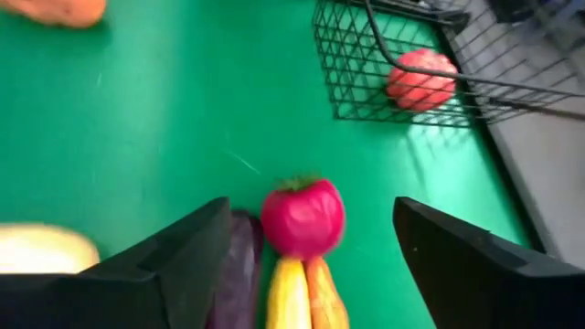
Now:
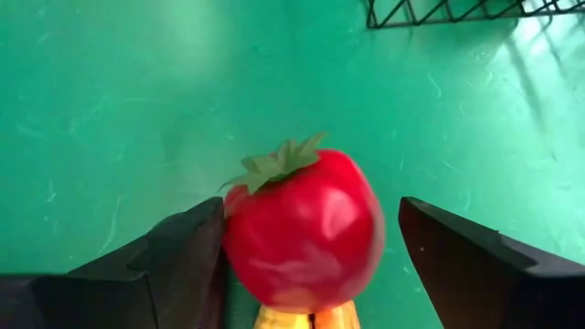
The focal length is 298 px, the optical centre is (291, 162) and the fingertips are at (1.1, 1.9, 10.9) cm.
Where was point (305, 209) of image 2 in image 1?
[319, 205]
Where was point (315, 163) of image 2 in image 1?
[317, 183]
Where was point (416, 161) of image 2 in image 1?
[354, 195]
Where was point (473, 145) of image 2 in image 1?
[386, 190]
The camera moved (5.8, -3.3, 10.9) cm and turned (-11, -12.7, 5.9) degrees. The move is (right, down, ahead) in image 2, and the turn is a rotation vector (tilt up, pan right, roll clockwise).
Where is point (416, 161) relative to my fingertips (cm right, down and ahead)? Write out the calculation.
Same point in image 1: (354, 195)
Lens distortion: small
Without the rotation = (354, 195) rotated by (11, 12.7, -5.9) degrees = (428, 127)
Disparity in y = 127 − 161 = -34 px
Pixels from centre = 127 − 162 = -35 px
Depth = (focal length × move down − pixels from centre × move ahead) ÷ disparity = (298 × (-3.3) − (-35) × 10.9) ÷ (-34) = (-983.4 − (-381.5)) ÷ (-34) = -601.9 ÷ (-34) = 17.7 cm
Right of the camera = (x − centre x) × depth ÷ focal length = (416 − 291) × 17.7 ÷ 298 = 7.4 cm
Down from the camera = (y − centre y) × depth ÷ focal length = (161 − 162) × 17.7 ÷ 298 = -0.1 cm
From the fingertips = (right, down, depth) − fingertips = (7.4, -0.1, 17.7) − (1.1, 1.9, 10.9) = (6.3, -2.0, 6.8) cm
Between the fingers? no
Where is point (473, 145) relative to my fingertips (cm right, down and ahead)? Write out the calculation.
Same point in image 1: (386, 190)
Lens distortion: small
Without the rotation = (386, 190) rotated by (11, 12.7, -5.9) degrees = (466, 118)
Disparity in y = 118 − 145 = -27 px
Pixels from centre = 118 − 162 = -44 px
Depth = (focal length × move down − pixels from centre × move ahead) ÷ disparity = (298 × (-3.3) − (-44) × 10.9) ÷ (-27) = (-983.4 − (-479.6)) ÷ (-27) = -503.8 ÷ (-27) = 18.7 cm
Right of the camera = (x − centre x) × depth ÷ focal length = (473 − 291) × 18.7 ÷ 298 = 11.4 cm
Down from the camera = (y − centre y) × depth ÷ focal length = (145 − 162) × 18.7 ÷ 298 = -1.1 cm
From the fingertips = (right, down, depth) − fingertips = (11.4, -1.1, 18.7) − (1.1, 1.9, 10.9) = (10.3, -3.0, 7.8) cm
Between the fingers? no
